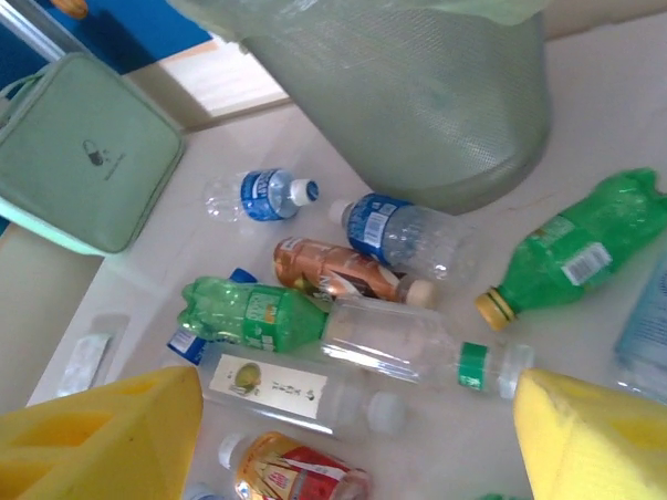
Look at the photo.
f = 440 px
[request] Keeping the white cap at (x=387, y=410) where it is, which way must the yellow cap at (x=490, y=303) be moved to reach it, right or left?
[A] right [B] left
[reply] [B]
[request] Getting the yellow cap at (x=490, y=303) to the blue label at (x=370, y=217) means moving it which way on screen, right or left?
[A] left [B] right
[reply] [A]
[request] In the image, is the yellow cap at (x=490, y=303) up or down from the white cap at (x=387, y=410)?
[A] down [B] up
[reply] [B]
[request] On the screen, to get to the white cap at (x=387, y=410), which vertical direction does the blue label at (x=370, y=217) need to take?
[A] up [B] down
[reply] [B]
